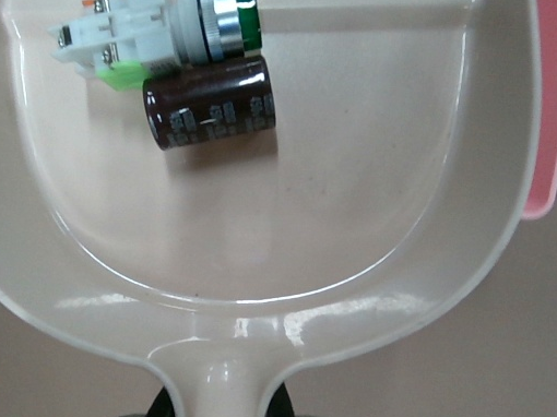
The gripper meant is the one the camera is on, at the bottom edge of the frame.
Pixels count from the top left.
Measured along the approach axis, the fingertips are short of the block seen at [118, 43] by 0.025 metres.
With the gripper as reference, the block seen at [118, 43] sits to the left.
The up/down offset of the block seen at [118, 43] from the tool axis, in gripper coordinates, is 0.149 metres up.
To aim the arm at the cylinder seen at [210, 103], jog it 0.007 metres to the left and 0.124 metres up.
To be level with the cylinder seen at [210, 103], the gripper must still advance 0.025 metres.
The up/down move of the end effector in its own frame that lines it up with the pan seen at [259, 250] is 0.060 metres up.
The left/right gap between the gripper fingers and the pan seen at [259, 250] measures 0.014 metres to the right.
